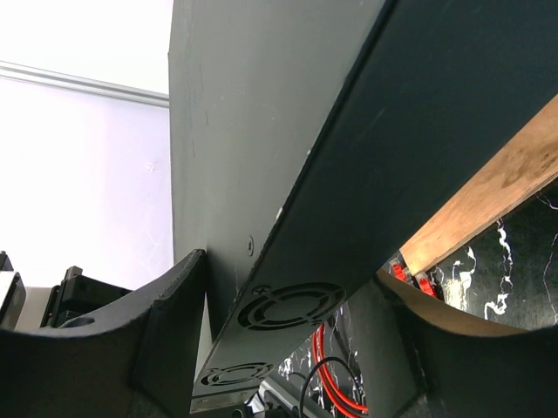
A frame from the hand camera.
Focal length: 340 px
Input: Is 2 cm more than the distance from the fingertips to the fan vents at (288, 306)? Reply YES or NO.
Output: NO
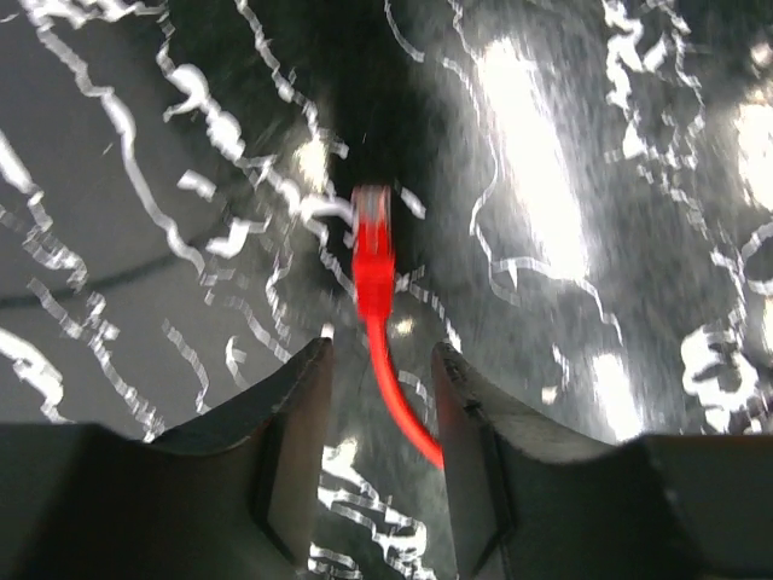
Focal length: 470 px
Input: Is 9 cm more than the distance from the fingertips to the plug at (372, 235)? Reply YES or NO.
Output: YES
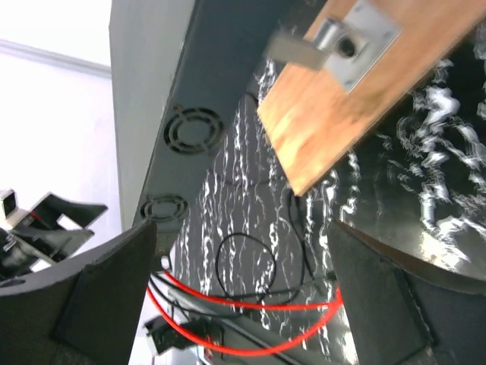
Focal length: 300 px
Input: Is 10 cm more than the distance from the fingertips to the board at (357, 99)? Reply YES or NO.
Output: NO
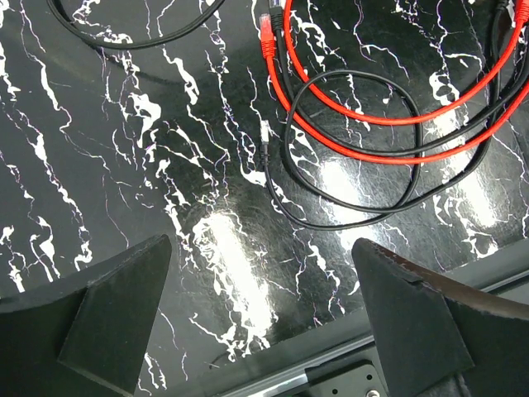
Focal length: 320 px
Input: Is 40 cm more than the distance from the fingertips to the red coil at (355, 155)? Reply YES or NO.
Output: YES
